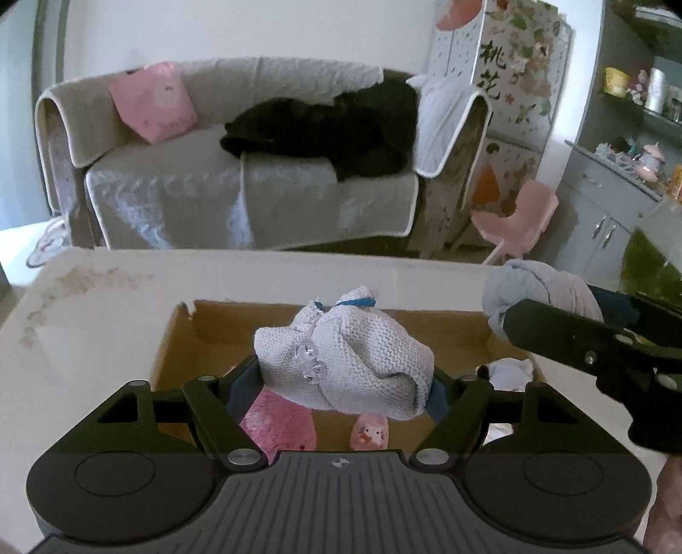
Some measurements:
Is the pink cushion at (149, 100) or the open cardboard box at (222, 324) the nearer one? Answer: the open cardboard box
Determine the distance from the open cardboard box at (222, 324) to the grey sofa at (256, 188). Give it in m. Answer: 0.760 metres or so.
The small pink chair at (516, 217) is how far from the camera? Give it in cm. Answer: Approximately 126.4 centimetres.
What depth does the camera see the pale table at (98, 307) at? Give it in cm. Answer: Looks like 29.9 centimetres.
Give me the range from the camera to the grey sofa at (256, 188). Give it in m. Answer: About 0.939 metres from the camera.
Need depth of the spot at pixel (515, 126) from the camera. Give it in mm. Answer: About 1111 millimetres from the camera.
